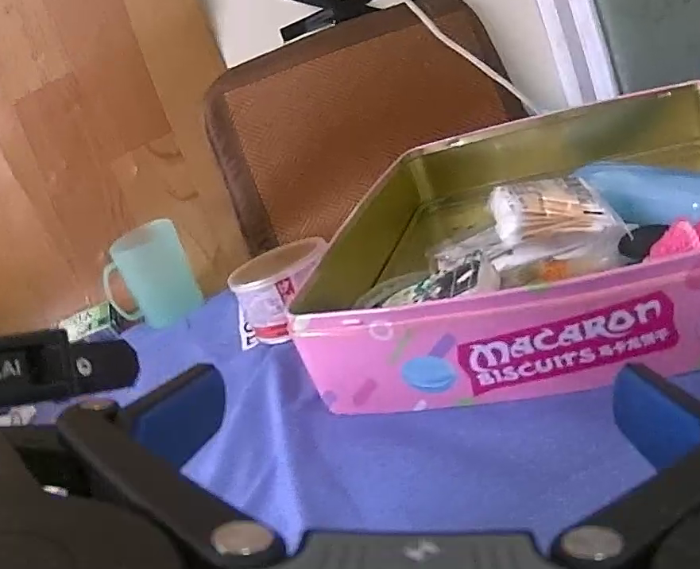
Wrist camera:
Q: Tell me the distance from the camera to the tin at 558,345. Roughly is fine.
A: roughly 11 inches
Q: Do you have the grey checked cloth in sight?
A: no
